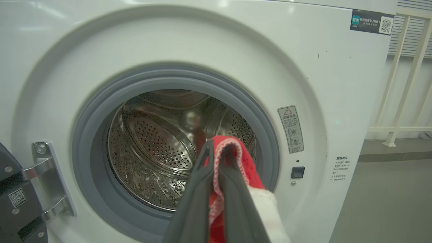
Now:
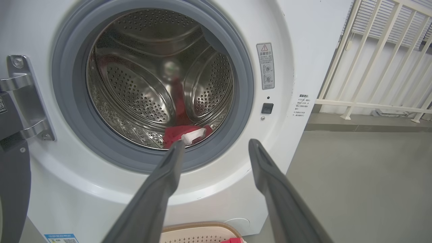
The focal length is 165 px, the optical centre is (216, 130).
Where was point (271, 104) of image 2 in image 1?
[302, 168]
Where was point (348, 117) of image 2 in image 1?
[392, 144]
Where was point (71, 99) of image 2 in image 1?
[89, 178]
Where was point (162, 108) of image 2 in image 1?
[185, 155]
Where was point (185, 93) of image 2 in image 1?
[207, 140]
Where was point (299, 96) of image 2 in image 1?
[337, 158]
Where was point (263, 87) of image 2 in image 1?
[290, 151]
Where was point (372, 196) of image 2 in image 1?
out of view
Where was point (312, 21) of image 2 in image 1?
[342, 79]
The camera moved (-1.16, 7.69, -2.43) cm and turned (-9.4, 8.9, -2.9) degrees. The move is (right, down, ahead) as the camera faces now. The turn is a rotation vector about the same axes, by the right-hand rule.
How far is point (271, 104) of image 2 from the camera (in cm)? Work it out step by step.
Same point in image 1: (302, 168)
Lens distortion: small
Corrected for the turn = (302, 168) rotated by (9.4, -8.9, 2.9) degrees = (269, 142)
Shift in y = 142 - 104 = 38 px
Pixels from centre = 142 - 130 = 12 px
Depth = (focal length * move down - pixels from centre * move ahead) / shift = (165 * 7.69 - 12 * (-2.43)) / 38 = (1268.85 - (-29.16)) / 38 = 1298.01 / 38 = 34.2 cm
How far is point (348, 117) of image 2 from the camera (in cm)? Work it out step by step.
Same point in image 1: (392, 144)
Lens distortion: too large to triangulate
Depth by eye: about 159.7 cm
